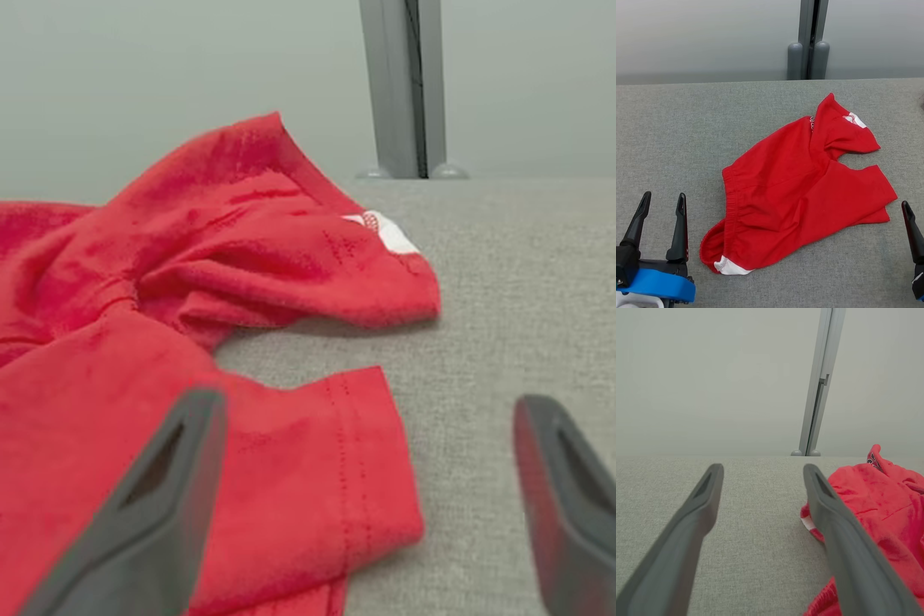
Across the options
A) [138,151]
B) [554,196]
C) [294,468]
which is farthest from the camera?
[138,151]

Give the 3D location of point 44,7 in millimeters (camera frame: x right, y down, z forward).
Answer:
(-237, -272, 713)

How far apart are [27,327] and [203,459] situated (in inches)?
6.40

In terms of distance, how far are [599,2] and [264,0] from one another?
0.275 m

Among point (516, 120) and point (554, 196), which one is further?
point (516, 120)

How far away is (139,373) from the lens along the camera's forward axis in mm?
210

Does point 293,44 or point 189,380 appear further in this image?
point 293,44

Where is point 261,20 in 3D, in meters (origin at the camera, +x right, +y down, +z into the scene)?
(-0.038, -0.247, 0.659)

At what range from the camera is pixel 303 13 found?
646 millimetres

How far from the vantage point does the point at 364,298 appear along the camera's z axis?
0.842 feet

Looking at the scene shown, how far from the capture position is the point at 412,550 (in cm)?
17.8

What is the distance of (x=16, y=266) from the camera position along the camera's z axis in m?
0.254

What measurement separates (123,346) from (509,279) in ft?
0.484

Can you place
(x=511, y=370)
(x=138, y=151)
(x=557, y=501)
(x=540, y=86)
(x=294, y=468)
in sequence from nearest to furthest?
(x=557, y=501) → (x=294, y=468) → (x=511, y=370) → (x=540, y=86) → (x=138, y=151)

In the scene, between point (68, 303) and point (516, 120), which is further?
point (516, 120)

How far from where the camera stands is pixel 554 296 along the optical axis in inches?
10.47

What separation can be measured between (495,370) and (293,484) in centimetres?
8.5

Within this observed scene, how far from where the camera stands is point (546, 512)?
8.6cm

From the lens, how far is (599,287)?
0.879 ft

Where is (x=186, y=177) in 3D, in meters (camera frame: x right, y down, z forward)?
(-0.046, -0.050, 0.292)

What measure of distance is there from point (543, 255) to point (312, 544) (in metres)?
0.177

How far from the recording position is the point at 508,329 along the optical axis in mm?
250
